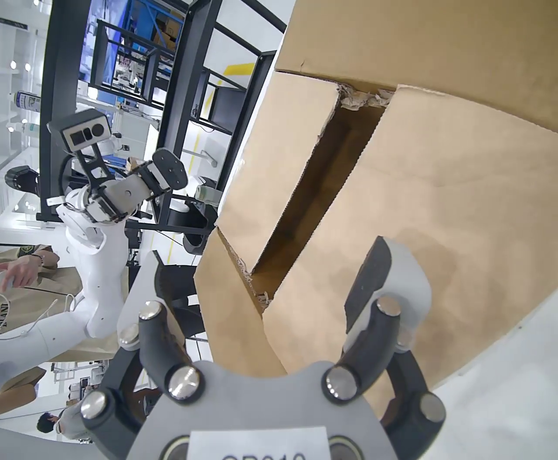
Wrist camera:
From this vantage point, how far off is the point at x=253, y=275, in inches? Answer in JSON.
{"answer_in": 11.0}
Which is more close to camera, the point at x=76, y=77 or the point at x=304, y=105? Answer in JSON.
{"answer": "point at x=304, y=105"}
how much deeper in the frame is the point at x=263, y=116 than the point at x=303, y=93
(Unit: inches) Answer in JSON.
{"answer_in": 2.2}
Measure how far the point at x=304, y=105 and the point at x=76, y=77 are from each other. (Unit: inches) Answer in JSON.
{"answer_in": 34.4}
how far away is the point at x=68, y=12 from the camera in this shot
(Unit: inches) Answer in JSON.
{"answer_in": 16.5}
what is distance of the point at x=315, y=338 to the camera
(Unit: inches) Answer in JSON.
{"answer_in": 6.9}
